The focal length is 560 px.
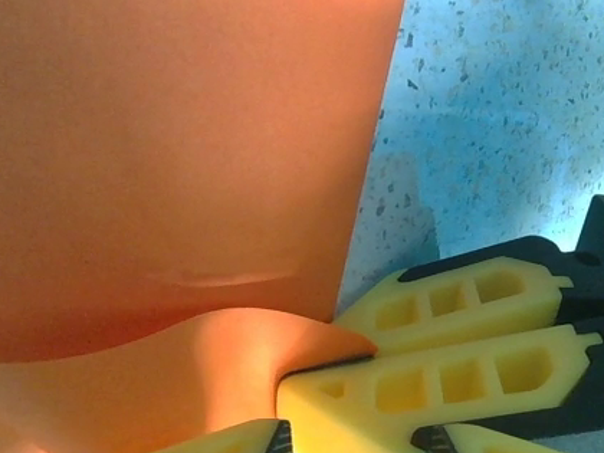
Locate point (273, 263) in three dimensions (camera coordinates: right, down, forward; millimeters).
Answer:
(-6, 8, 119)

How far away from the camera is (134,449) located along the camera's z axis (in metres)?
0.105

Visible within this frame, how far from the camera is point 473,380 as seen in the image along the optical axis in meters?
0.105

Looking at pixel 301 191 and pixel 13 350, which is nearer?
pixel 13 350

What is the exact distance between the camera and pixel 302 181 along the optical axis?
0.388 feet

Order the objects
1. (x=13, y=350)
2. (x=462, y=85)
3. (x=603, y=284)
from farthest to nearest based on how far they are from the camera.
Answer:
(x=462, y=85) → (x=603, y=284) → (x=13, y=350)

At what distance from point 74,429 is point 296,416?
42 mm

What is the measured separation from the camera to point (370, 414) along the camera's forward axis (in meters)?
0.103

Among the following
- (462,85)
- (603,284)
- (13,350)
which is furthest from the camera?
(462,85)

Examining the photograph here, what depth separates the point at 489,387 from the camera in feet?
0.321

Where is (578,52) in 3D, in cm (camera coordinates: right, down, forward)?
(9.3, -5.9, 18.2)

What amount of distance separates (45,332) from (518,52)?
5.52 inches

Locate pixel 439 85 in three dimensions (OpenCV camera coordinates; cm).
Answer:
(3.5, -3.6, 13.9)

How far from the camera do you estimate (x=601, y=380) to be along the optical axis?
90 millimetres

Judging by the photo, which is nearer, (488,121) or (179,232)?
(179,232)

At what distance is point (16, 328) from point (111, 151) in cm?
3.1

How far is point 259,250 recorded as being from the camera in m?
0.116

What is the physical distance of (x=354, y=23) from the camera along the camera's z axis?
117mm

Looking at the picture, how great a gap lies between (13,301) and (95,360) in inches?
0.67

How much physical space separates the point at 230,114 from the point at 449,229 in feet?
0.262

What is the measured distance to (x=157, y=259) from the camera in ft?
0.333

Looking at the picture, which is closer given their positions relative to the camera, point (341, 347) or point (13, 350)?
point (13, 350)

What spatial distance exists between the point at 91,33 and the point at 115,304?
4.3 cm
